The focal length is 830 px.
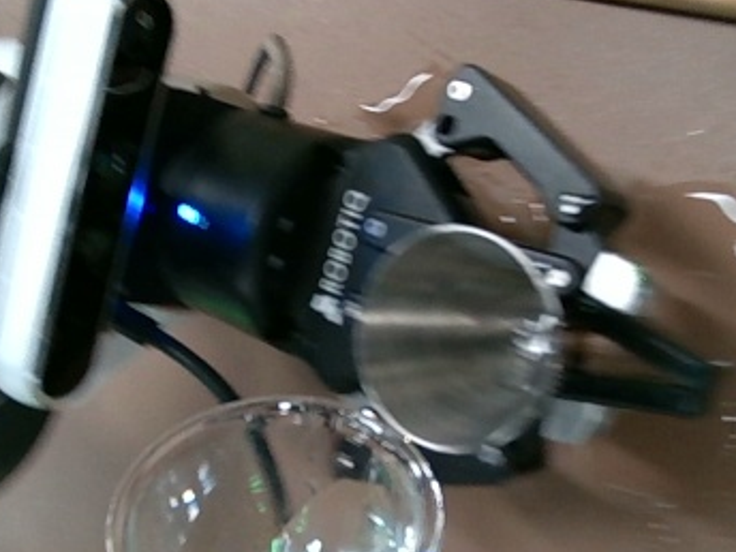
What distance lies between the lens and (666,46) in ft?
0.96

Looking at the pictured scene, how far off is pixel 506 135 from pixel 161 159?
91mm

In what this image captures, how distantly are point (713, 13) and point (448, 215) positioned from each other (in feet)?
0.46

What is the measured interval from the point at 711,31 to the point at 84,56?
21.2 cm

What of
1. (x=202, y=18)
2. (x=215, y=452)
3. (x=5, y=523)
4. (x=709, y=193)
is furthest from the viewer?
(x=5, y=523)

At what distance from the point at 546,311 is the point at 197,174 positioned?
0.10 meters

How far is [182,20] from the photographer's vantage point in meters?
0.50

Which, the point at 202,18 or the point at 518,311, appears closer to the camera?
the point at 518,311

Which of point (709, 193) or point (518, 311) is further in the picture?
point (709, 193)

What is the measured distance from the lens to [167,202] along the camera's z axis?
0.22 m

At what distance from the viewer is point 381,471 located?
6.01 inches

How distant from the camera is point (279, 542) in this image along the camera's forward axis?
150 mm

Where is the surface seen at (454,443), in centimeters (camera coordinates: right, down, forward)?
(2.0, 3.8, 18.6)

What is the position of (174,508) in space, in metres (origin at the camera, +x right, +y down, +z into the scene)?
(-0.036, 0.043, 0.149)

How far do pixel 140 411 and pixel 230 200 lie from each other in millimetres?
323

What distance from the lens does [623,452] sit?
29.3cm

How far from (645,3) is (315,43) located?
0.17m

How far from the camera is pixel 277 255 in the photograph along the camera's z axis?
0.22 m

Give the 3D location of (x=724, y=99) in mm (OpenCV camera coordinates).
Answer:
(118, -58, 279)

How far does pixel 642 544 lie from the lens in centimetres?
28.5

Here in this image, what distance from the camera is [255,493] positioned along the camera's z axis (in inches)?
6.07

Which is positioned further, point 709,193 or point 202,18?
point 202,18

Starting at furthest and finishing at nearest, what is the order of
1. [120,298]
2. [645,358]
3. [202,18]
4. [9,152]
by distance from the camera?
[202,18] > [120,298] > [645,358] > [9,152]
